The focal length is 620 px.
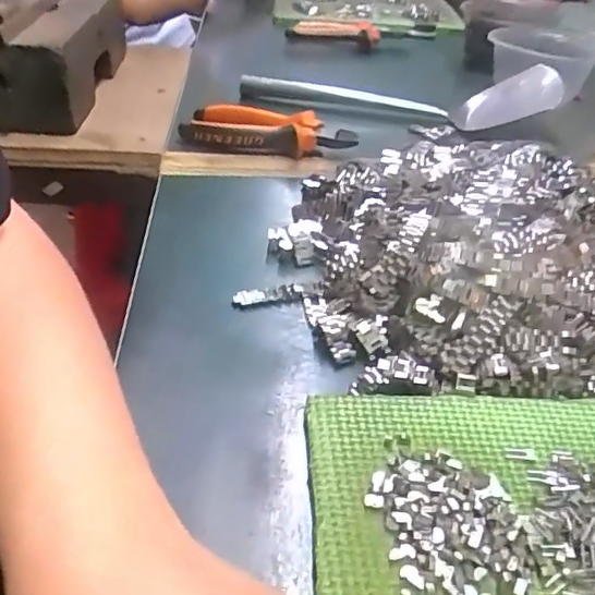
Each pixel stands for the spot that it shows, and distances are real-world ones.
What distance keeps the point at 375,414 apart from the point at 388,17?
0.895 metres

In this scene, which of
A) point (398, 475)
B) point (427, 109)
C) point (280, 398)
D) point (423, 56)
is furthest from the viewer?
point (423, 56)

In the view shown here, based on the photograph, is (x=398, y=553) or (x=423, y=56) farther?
(x=423, y=56)

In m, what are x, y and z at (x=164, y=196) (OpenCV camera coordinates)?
(-0.103, -0.078, 0.481)

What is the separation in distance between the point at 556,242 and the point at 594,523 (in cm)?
17.9

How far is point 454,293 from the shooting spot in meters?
0.334

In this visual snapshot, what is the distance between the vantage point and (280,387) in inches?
12.73

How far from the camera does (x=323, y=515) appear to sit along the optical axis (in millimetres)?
258

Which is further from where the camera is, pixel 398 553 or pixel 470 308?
pixel 470 308

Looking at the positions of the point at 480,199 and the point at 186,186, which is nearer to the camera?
the point at 480,199

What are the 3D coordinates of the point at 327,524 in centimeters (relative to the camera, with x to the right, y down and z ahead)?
(1.2, 9.3, 25.5)

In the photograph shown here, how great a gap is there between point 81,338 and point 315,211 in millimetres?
239

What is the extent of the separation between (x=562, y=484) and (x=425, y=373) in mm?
83

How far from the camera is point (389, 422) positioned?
29.8 centimetres

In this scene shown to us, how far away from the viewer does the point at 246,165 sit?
528 mm

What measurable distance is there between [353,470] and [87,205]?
387mm

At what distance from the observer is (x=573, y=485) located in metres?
0.272

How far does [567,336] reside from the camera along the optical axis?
1.120 feet

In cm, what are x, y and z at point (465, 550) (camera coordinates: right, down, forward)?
(6.7, 10.0, 24.6)

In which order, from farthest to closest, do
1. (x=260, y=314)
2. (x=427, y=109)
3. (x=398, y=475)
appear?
(x=427, y=109), (x=260, y=314), (x=398, y=475)

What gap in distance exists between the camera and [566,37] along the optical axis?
0.732 m

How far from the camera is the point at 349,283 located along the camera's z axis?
358 mm

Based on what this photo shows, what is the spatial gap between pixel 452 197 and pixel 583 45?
0.417m
